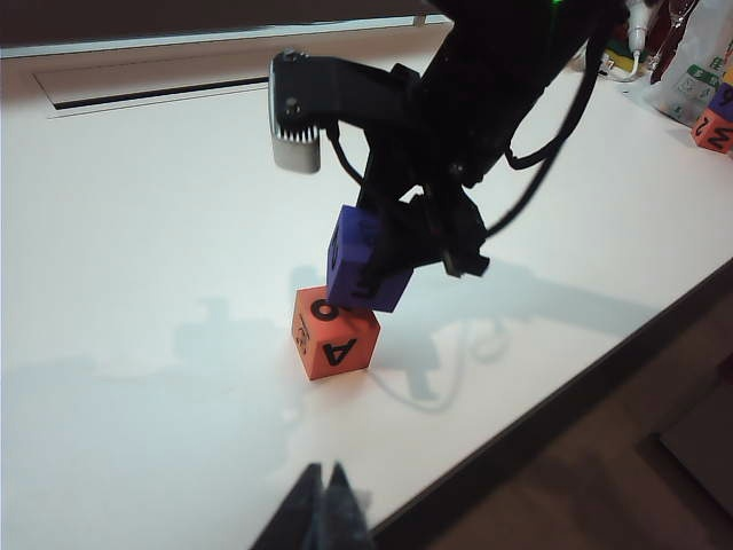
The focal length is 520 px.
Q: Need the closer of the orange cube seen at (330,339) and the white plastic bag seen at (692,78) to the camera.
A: The orange cube.
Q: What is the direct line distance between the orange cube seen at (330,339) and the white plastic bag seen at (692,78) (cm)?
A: Roughly 91.5 centimetres.
